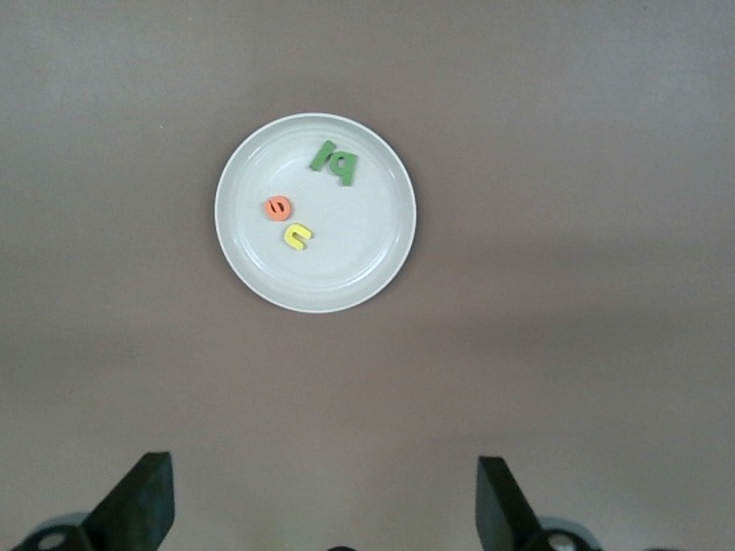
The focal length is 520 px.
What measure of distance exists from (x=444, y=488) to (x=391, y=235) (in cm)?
33.0

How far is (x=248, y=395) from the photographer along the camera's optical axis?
0.591 metres

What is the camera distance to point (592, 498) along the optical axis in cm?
65.0

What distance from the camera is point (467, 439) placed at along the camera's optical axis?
0.619 metres

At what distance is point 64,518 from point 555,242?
67.0 cm

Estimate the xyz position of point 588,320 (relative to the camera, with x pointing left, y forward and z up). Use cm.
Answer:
(-25.0, 58.2, -5.1)

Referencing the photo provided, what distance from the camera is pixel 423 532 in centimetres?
65.5

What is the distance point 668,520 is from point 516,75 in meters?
0.592

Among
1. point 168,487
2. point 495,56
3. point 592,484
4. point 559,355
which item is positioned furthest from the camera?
point 592,484

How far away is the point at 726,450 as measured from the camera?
638 millimetres

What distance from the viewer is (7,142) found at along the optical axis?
504mm

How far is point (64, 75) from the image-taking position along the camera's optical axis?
48.9 centimetres

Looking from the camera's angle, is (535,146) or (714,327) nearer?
(535,146)

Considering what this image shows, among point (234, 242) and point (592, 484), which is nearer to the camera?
point (234, 242)

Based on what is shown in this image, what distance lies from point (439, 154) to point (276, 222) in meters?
0.180

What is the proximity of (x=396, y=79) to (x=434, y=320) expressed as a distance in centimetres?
25.6

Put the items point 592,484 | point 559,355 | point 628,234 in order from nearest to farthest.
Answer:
point 628,234
point 559,355
point 592,484

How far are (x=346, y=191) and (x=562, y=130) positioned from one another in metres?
0.228

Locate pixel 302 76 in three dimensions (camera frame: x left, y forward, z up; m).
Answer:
(0.063, 0.499, 0.192)

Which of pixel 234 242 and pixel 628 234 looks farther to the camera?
pixel 628 234

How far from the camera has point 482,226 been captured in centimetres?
54.7

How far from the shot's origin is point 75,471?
611 mm

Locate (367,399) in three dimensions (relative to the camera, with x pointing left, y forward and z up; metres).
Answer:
(0.000, 0.598, -0.144)
